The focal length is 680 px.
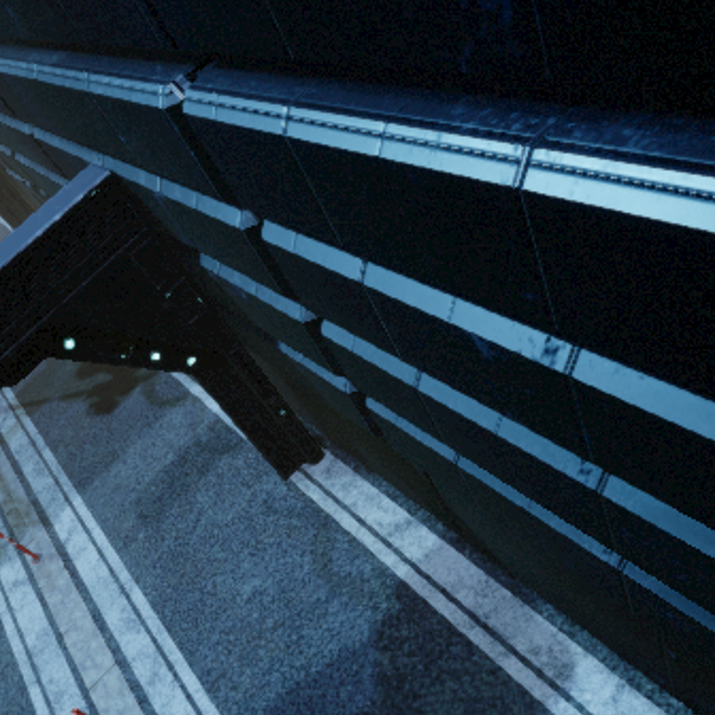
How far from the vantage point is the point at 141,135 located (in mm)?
5422

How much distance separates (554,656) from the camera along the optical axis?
22.4 feet

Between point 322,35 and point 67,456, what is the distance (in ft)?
38.9

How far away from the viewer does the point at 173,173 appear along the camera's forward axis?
5505 millimetres

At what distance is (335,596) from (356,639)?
699mm

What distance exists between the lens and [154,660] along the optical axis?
28.8ft

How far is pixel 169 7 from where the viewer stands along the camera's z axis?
4.06 meters

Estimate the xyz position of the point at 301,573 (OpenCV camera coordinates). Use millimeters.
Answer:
(-769, 2954, 8840)

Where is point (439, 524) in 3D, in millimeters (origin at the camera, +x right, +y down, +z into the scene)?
(1042, 2174, 8530)

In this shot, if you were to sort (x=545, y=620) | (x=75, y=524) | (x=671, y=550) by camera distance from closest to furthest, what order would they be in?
(x=671, y=550)
(x=545, y=620)
(x=75, y=524)

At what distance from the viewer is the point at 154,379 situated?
13544 millimetres

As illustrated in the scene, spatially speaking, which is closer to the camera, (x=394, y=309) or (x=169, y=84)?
(x=394, y=309)

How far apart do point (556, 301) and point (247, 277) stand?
4179 millimetres

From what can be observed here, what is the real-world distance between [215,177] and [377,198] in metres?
2.03

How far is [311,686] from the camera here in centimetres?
762

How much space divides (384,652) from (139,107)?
6050 mm

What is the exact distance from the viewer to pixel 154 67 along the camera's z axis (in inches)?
195

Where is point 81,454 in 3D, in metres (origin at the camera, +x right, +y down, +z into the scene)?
(-5.37, 1.93, 12.87)

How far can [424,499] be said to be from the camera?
27.0 ft

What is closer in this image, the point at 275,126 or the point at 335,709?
the point at 275,126

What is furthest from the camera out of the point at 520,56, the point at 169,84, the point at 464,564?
the point at 464,564

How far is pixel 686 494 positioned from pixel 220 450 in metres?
9.18

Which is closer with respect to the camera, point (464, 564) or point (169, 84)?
point (169, 84)
